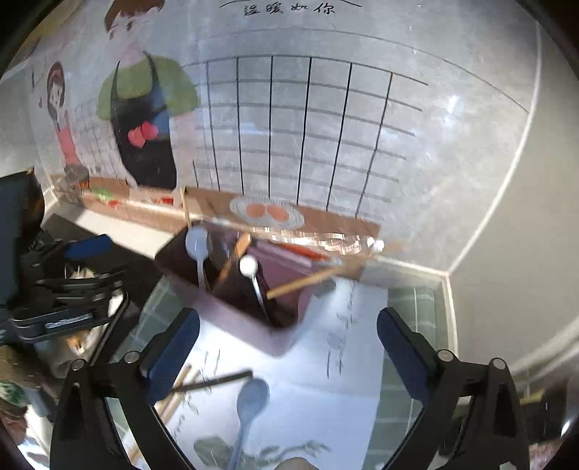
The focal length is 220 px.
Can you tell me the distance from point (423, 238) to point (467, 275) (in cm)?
9.1

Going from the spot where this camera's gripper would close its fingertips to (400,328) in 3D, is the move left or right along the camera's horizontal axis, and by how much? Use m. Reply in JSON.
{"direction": "right", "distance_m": 0.049}

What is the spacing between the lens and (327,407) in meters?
0.220

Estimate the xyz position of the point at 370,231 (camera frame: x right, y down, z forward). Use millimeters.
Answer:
(113, -20, 295)

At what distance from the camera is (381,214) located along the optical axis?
272 millimetres

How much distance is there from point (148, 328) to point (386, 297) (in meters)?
0.375

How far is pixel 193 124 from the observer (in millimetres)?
249

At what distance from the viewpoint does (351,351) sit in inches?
10.82

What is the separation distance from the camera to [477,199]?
20.4 cm

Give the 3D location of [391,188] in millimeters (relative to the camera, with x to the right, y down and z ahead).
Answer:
(123, -69, 242)

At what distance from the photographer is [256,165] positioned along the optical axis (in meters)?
0.275

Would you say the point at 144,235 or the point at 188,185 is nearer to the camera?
the point at 188,185

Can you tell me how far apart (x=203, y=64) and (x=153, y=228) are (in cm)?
35.2

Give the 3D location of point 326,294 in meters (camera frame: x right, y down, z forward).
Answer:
(0.060, 0.075, 0.338)

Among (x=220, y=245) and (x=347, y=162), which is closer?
(x=347, y=162)

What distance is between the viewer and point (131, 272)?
14.7 cm

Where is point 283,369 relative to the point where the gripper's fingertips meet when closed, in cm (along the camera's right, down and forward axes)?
(-0.8, 12.4, 12.8)

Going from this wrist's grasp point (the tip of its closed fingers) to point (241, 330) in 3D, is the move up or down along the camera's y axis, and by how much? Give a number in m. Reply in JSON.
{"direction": "down", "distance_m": 0.061}

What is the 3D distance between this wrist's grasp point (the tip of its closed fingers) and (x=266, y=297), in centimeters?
15.8

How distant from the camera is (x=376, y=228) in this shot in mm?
289

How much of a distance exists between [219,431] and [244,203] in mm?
320

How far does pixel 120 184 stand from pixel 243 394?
0.475 metres

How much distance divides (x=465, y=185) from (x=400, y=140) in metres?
0.103

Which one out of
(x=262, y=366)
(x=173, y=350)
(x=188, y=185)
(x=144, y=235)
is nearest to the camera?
(x=173, y=350)

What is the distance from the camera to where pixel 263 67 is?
0.592 ft

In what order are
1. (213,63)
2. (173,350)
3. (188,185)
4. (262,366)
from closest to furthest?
1. (173,350)
2. (213,63)
3. (262,366)
4. (188,185)
